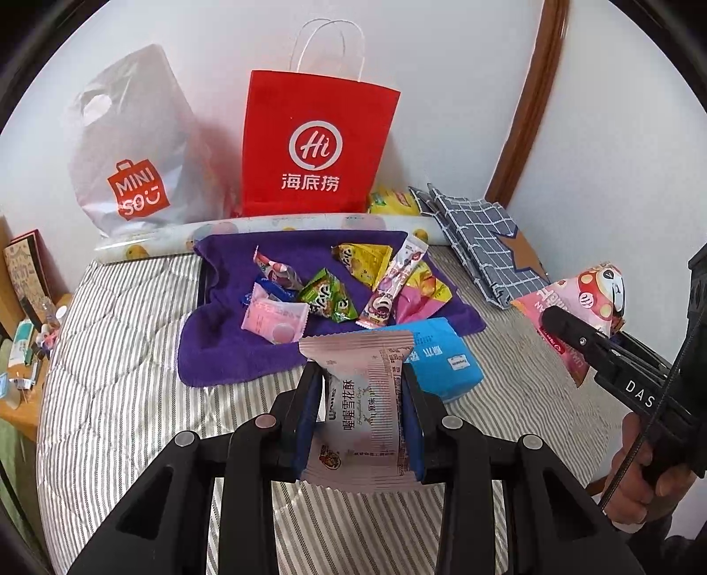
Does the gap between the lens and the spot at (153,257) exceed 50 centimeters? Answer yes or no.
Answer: No.
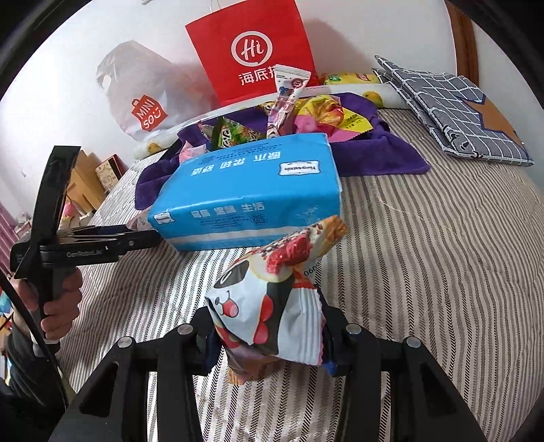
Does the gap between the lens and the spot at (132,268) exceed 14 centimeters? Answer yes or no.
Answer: Yes.
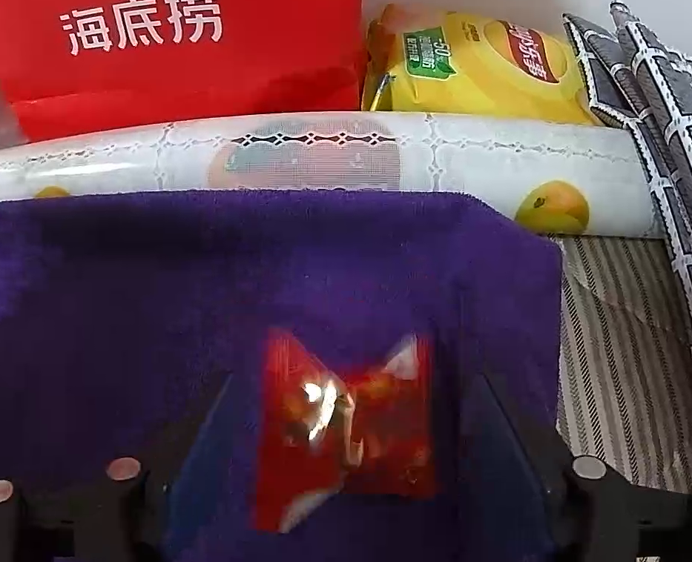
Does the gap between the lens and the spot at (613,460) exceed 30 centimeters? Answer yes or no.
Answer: No.
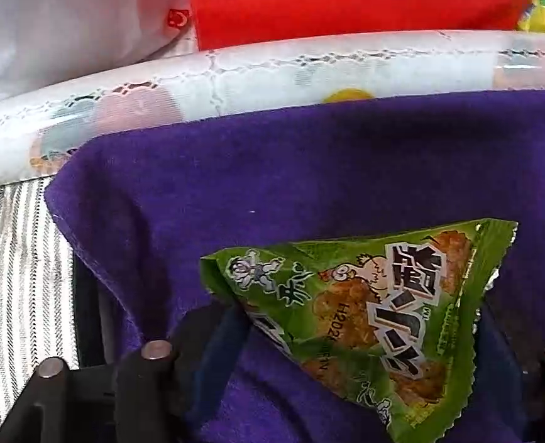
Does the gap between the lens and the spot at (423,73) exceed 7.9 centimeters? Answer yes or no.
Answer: Yes.
